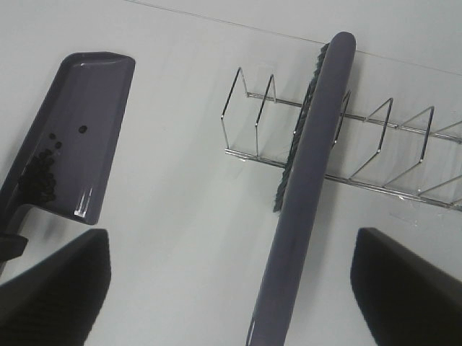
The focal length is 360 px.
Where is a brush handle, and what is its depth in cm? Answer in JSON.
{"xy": [271, 316], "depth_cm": 27.4}
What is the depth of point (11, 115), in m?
0.488
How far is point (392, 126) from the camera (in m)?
0.436
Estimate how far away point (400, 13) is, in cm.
46.8
